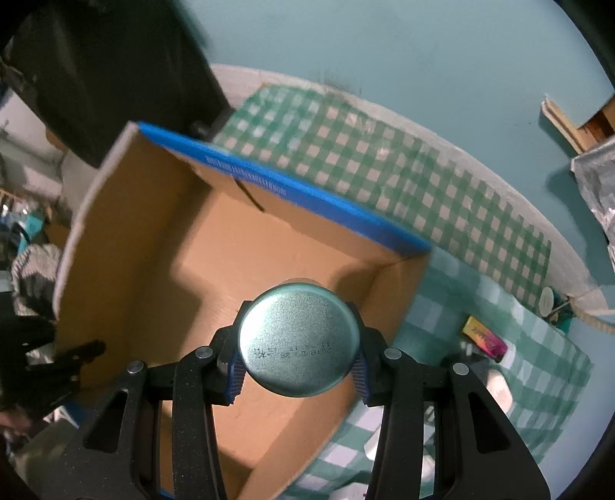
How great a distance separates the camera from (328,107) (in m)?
0.608

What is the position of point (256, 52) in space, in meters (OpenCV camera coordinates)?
(-0.130, -0.609, 0.539)

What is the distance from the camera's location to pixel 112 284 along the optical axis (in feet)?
0.599

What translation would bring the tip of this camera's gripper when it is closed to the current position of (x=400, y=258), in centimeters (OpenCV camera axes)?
(6.1, -3.1, 0.5)

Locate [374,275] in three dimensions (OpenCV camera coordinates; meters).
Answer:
(0.069, 0.025, 0.207)

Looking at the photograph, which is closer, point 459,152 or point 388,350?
point 388,350

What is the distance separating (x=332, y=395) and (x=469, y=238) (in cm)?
59.5

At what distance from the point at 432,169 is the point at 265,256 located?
1.782 ft

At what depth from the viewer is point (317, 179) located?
1.977 feet

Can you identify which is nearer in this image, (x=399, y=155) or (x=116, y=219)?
(x=116, y=219)

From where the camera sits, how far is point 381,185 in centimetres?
56.1

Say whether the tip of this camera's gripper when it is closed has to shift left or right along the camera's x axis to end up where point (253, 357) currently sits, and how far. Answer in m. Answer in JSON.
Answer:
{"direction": "left", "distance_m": 0.018}

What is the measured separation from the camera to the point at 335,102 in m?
0.601

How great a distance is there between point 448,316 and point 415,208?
0.400 m

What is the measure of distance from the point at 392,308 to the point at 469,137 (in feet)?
1.966

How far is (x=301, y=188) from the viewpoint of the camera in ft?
0.372

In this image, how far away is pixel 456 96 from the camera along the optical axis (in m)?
0.364

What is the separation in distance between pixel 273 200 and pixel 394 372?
0.126 m

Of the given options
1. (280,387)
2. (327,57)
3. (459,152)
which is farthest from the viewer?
(459,152)

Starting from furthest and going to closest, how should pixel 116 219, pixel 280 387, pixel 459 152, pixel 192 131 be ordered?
pixel 192 131 > pixel 459 152 > pixel 116 219 > pixel 280 387

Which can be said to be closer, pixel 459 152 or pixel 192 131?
pixel 459 152

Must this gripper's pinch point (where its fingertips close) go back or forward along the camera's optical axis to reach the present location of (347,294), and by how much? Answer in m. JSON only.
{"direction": "forward", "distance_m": 0.079}

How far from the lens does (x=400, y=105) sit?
504mm

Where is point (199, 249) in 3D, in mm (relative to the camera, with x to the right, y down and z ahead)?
(-102, 1, 232)

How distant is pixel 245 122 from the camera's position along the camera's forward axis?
0.640 meters

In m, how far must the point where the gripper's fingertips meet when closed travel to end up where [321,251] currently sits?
0.096

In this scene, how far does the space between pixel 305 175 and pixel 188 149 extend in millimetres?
497
